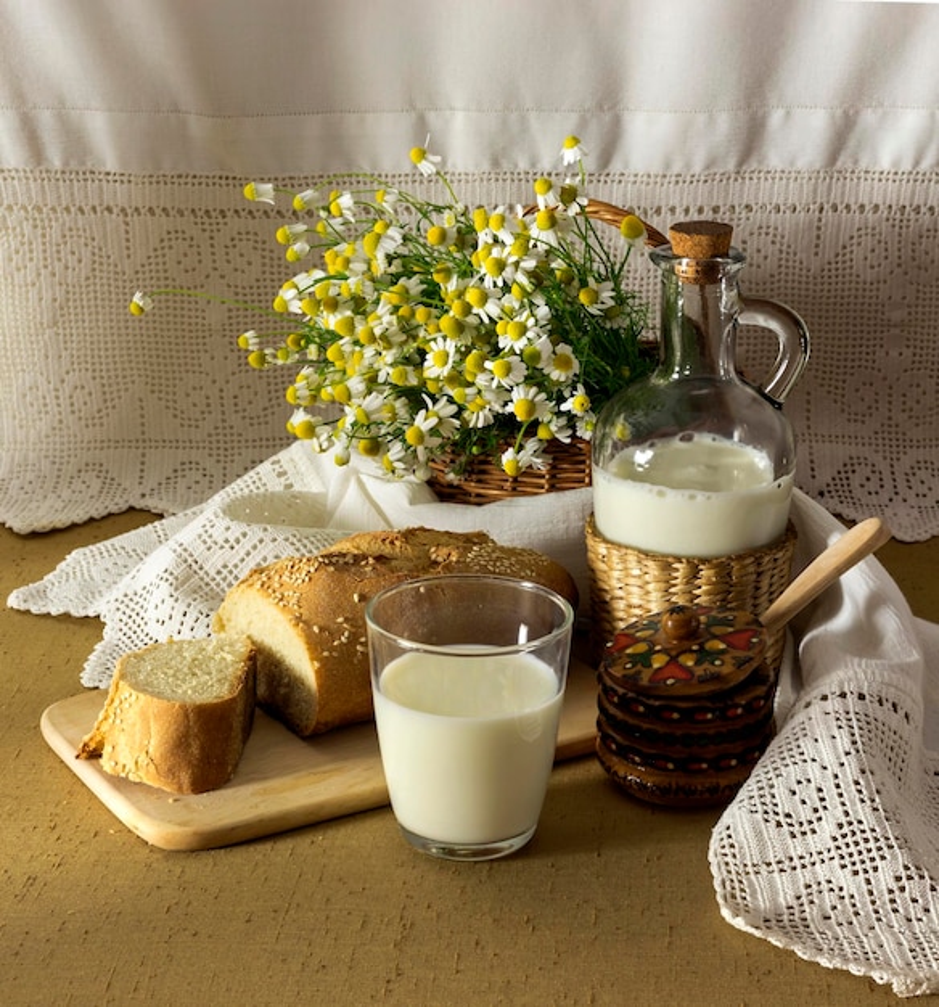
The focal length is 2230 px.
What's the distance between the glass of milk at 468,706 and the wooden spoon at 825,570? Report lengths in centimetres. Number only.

17.1

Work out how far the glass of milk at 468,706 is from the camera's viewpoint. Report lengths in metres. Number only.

0.827

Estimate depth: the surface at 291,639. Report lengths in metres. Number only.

0.922

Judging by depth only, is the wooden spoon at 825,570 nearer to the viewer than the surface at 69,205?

yes

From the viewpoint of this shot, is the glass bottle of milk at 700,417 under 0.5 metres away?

no

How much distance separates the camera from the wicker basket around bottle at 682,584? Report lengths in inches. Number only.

36.9

